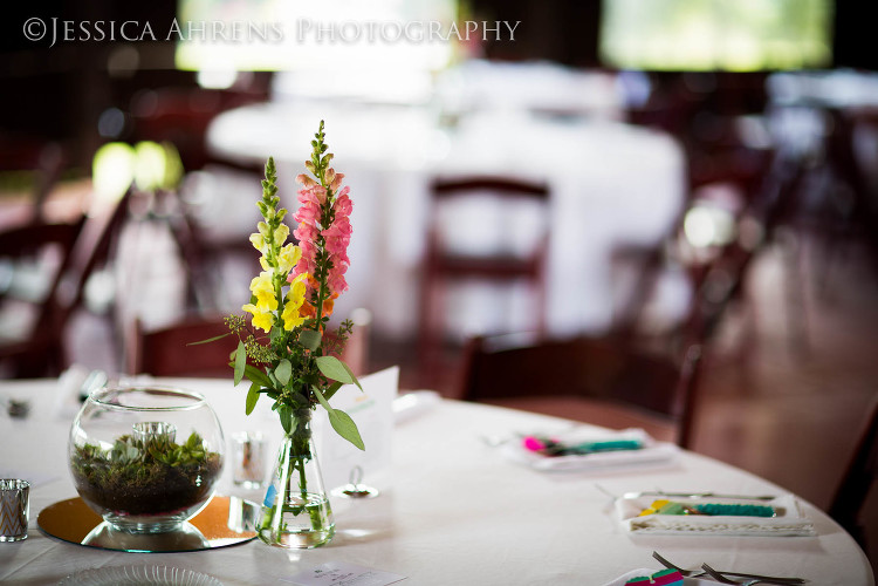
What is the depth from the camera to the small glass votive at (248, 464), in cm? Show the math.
Edge pixels: (249, 431), (249, 490)
Actual size parallel to the image plane ~ 6.5 cm
Apparent size = 490 - 431 = 59 px
Focal length ~ 2150 px
Distance from the camera = focal length * actual size / apparent size = 2150 * 6.5 / 59 = 236.9 cm
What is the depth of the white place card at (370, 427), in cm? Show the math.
Edge pixels: (396, 367), (327, 490)
Actual size parallel to the image plane ~ 15.6 cm
Apparent size = sqrt((396 - 327)**2 + (490 - 367)**2) = 141 px
Distance from the camera = focal length * actual size / apparent size = 2150 * 15.6 / 141 = 237.9 cm
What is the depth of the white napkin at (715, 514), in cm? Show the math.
Edge pixels: (616, 514), (805, 514)
Actual size parallel to the image plane ~ 20.1 cm
Apparent size = 805 - 616 = 189 px
Distance from the camera = focal length * actual size / apparent size = 2150 * 20.1 / 189 = 228.7 cm
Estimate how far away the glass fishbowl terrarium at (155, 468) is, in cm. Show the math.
Edge pixels: (67, 457), (224, 457)
Actual size parallel to the image plane ~ 15.8 cm
Apparent size = 224 - 67 = 157 px
Distance from the camera = focal length * actual size / apparent size = 2150 * 15.8 / 157 = 216.4 cm
